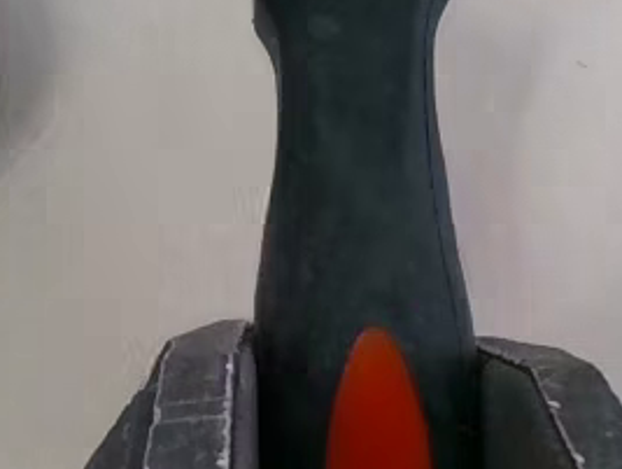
depth of the spot at [87, 113] (millimeters): 115
depth reading for the spot at [597, 3] (millimeters): 121
closest to lens, the spot at [616, 465] or the spot at [385, 267]: spot at [616, 465]
the spot at [1, 192]-the spot at [583, 390] closer to camera: spot at [583, 390]
distance from camera to the spot at [436, 192] (millimeters): 96
line length the spot at [385, 267] to the spot at [1, 192] (millimeters): 52
distance the spot at [583, 390] to the spot at [616, 465] (millimeters): 11
line length the spot at [597, 3] to the spot at [436, 192] (millimeters): 42
